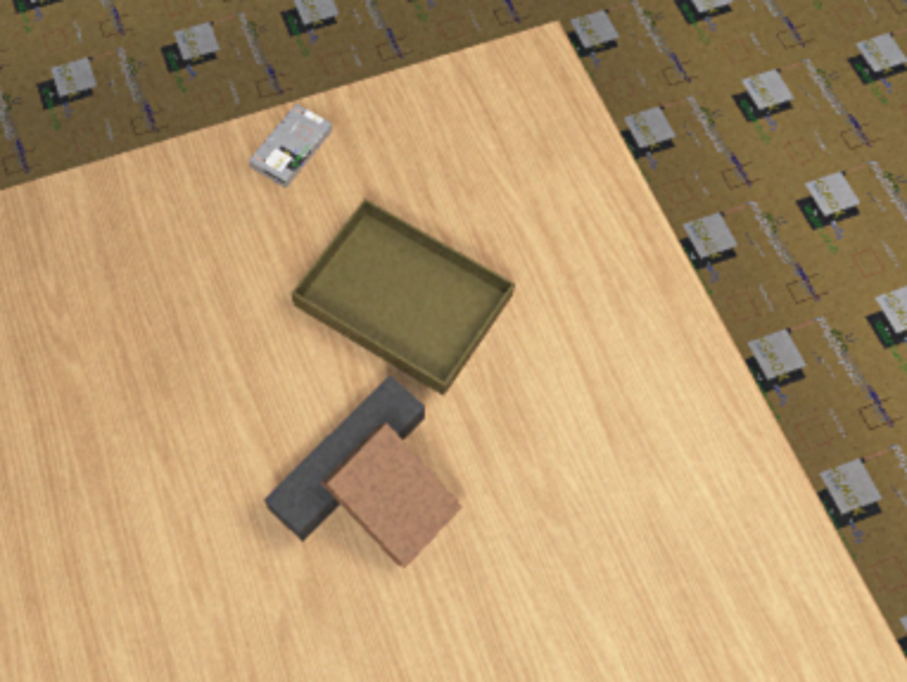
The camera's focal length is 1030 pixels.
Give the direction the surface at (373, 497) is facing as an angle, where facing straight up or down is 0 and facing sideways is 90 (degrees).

25 degrees

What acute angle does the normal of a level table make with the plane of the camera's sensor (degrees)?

66 degrees

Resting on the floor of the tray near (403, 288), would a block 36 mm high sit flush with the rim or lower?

no

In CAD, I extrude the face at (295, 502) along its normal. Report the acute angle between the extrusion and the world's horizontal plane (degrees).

89 degrees

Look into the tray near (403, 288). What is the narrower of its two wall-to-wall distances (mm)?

92 mm

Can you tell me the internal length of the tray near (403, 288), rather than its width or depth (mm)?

128 mm

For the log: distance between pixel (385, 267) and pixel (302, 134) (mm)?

131 mm

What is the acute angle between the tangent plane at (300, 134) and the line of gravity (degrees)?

89 degrees

